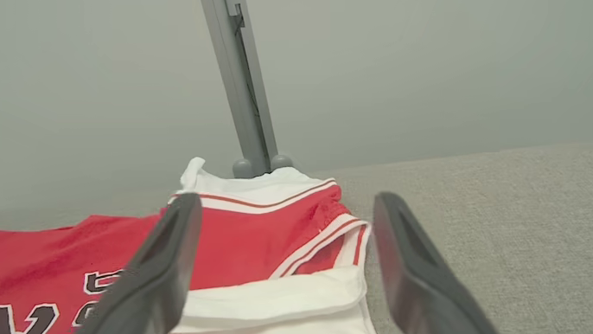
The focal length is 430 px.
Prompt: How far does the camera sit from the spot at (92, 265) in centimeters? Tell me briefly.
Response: Close to 32.3 cm.

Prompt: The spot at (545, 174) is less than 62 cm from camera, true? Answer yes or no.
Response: Yes

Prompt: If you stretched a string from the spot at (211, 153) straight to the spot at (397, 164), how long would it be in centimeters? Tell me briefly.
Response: Close to 43.9 cm.

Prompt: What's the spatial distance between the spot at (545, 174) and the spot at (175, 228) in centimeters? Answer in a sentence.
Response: The distance is about 35.1 cm.

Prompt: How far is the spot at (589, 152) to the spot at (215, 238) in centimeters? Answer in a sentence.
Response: It's about 33.2 cm.

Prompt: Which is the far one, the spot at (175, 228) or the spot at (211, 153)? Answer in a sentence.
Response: I'd go with the spot at (211, 153).

